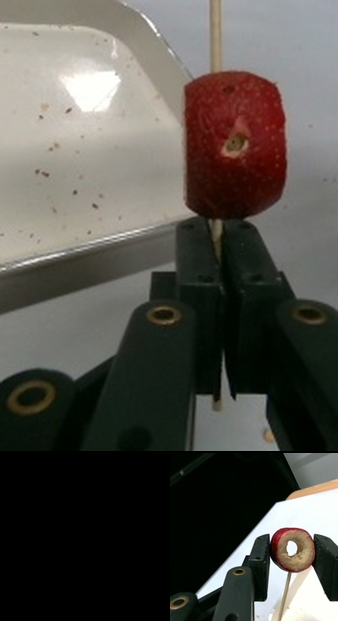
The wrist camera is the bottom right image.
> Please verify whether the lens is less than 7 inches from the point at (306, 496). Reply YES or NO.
NO
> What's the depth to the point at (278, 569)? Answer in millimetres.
303 millimetres
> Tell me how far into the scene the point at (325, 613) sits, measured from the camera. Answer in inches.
6.9 inches
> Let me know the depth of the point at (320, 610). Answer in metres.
0.182 metres
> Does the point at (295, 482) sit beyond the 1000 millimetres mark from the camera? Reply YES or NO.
YES
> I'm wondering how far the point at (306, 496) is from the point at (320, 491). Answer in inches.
1.9 inches
